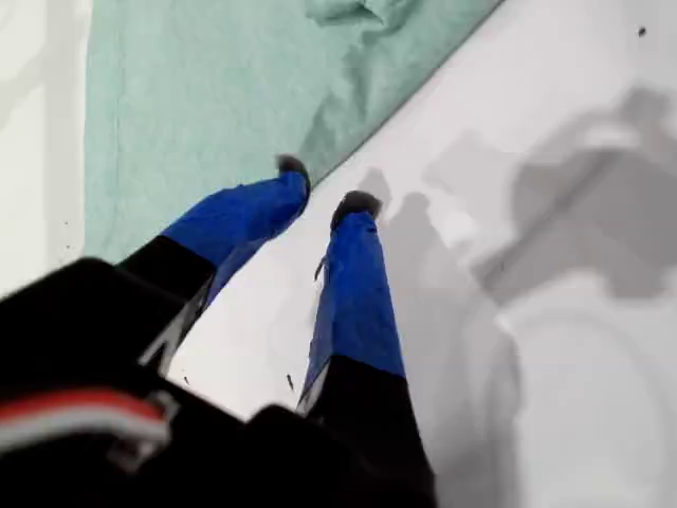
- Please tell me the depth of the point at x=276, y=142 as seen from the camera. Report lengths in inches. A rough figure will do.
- 9 inches.
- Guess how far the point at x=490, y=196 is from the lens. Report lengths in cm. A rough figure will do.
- 19 centimetres.
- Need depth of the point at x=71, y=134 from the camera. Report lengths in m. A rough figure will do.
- 0.30 metres.
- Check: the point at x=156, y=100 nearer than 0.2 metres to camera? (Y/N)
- N.
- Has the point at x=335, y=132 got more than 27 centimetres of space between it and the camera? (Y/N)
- N.
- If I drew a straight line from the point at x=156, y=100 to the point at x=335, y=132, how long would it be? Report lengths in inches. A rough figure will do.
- 4 inches.
